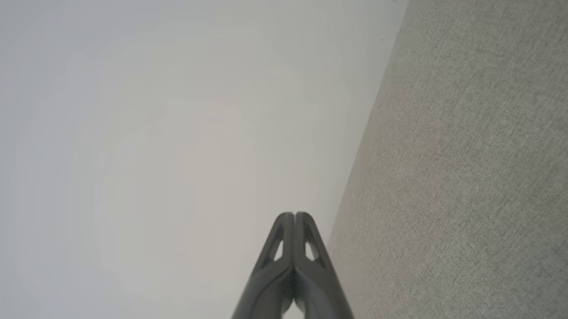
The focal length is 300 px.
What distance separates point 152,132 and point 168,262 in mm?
313

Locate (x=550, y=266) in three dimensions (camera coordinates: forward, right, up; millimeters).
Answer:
(131, 121, -48)

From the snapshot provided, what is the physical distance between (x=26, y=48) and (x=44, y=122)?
5.02 inches

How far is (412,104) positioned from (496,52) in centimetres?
9.3

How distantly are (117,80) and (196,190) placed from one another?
9.79 inches

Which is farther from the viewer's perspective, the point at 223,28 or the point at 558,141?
the point at 223,28

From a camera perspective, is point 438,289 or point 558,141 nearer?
point 558,141

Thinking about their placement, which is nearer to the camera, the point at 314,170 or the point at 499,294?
the point at 499,294

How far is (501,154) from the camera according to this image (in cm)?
16.6

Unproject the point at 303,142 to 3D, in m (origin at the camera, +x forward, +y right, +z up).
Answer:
(0.616, 0.039, 0.034)

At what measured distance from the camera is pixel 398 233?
25.9 cm

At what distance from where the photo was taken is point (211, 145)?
0.602m

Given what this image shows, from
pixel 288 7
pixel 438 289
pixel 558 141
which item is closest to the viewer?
pixel 558 141

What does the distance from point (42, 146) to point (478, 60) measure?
2.253ft

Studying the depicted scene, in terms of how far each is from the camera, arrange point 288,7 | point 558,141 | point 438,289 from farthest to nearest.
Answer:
point 288,7, point 438,289, point 558,141

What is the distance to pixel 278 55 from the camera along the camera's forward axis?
1.788 feet

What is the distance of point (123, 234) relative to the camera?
667 millimetres

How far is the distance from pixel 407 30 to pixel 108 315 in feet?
2.944

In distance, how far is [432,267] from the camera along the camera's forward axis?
0.209 m

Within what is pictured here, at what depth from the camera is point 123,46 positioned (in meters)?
0.506

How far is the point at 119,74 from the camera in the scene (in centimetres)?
52.7

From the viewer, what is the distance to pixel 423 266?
0.218 m

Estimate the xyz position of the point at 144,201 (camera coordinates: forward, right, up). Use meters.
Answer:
(0.639, -0.290, -0.088)
